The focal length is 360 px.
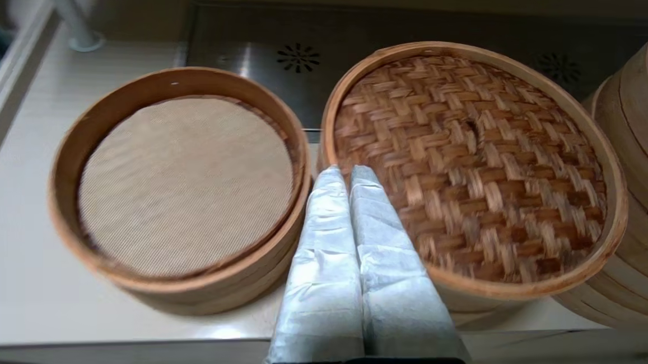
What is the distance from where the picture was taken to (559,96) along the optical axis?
1.152 ft

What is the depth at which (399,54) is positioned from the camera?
0.366m

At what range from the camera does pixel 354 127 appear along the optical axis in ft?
1.075

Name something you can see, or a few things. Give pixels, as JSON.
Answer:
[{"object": "cream liner", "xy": [183, 182]}, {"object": "bamboo steamer lid", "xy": [474, 160]}]

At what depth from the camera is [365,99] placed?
13.52 inches
